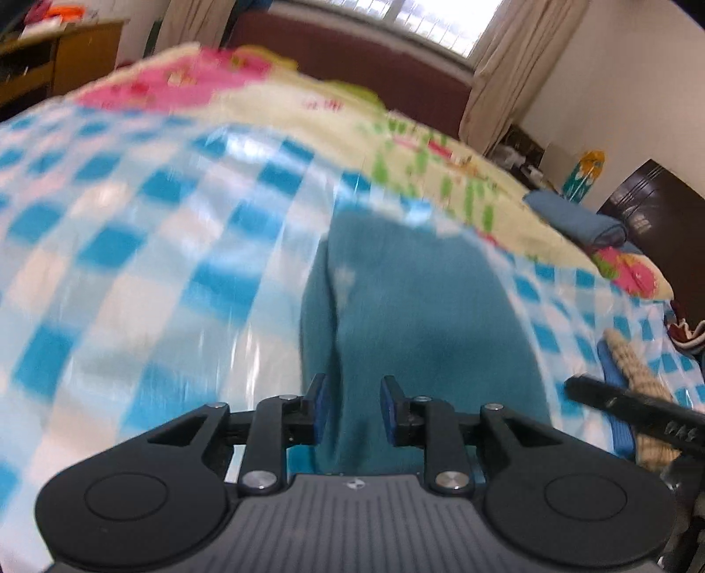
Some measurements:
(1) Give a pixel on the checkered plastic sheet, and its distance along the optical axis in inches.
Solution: <132, 273>, 9 inches
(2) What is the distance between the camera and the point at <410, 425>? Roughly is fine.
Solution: 4 inches
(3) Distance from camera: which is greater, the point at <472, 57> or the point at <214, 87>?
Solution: the point at <472, 57>
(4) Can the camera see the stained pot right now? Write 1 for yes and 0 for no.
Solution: 0
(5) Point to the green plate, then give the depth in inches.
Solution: not found
